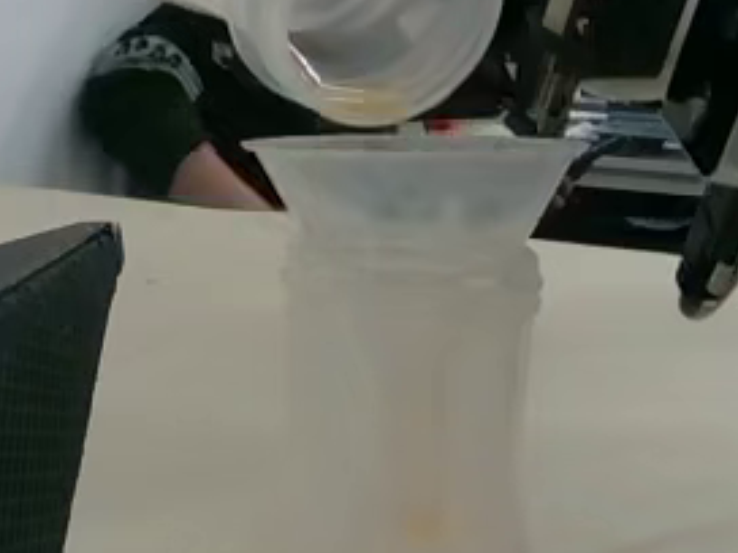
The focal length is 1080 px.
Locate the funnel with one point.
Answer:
(413, 174)

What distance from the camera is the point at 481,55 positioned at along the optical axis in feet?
0.74

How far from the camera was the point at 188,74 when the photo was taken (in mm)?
1091

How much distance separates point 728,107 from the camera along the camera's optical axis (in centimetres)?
20.9

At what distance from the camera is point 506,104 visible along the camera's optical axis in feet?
0.81

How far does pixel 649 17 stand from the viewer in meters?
0.22

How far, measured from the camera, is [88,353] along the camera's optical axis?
0.10m

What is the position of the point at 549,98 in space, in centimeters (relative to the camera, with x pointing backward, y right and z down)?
(-23.1, 3.9, -3.9)

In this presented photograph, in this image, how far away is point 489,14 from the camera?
220 millimetres

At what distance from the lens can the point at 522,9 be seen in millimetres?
236
